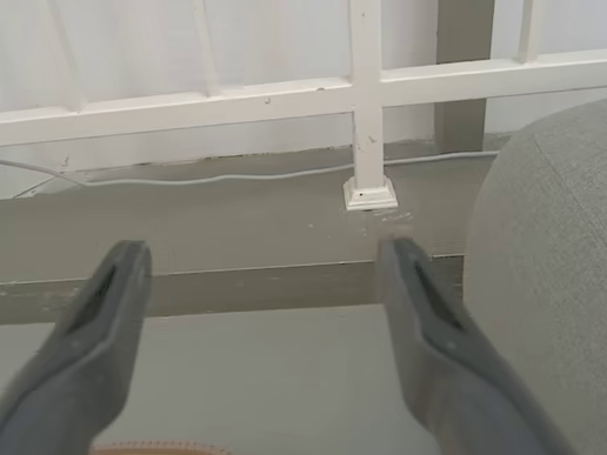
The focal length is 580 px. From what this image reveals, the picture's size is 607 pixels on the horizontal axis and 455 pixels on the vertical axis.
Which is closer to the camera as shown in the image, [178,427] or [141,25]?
[178,427]

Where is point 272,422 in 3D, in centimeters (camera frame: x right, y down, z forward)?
(-3.6, 21.5, 64.3)

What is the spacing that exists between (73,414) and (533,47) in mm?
789

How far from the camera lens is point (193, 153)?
1067mm

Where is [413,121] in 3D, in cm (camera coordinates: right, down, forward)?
(19.3, -18.9, 105.2)

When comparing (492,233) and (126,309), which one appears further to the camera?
(492,233)

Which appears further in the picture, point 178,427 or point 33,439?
point 178,427

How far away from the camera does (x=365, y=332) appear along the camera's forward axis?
74.4cm

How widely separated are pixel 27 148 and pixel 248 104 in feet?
1.55

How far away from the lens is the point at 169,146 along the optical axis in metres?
1.05

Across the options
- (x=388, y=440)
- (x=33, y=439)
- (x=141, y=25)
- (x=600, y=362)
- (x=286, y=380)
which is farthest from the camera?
(x=141, y=25)

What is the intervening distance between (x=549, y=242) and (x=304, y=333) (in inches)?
16.15

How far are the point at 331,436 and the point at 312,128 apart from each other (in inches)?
22.41

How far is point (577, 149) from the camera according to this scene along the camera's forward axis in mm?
427

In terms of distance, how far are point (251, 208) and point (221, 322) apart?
19.1cm

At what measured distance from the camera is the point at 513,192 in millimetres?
457

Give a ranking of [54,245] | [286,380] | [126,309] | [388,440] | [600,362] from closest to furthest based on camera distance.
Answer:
[126,309], [600,362], [388,440], [286,380], [54,245]

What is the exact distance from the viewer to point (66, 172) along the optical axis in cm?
104.0

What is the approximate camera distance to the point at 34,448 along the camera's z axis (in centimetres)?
6.7

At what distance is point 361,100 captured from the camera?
772 mm

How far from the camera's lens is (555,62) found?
757 mm

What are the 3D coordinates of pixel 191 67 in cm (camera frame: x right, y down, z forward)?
(-19.8, -28.0, 98.9)

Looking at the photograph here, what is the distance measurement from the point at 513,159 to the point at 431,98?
0.32 metres
